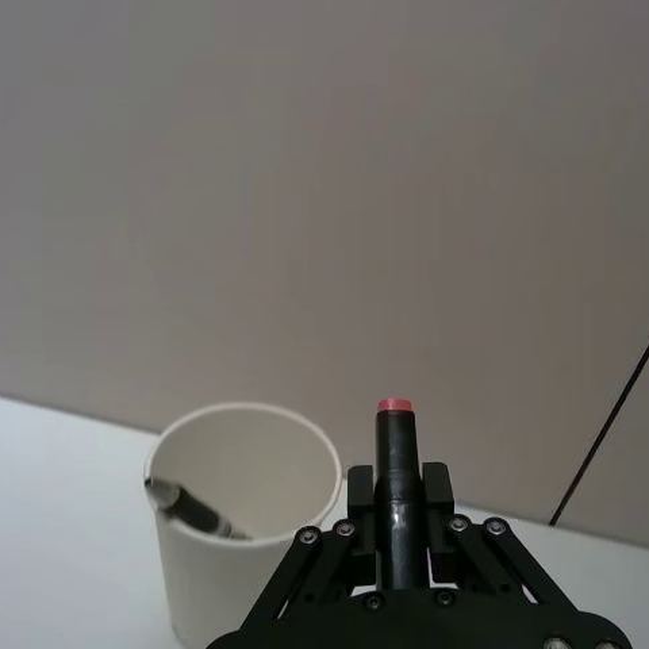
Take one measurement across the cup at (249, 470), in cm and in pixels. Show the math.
Actual span ≈ 10.0 cm
Endpoints: (164, 574), (295, 414)
Span in the image = √((295 - 164)² + (574 - 414)²) = 207 px
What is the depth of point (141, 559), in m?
0.33
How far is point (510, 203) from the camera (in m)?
0.29
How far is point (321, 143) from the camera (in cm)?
29.1
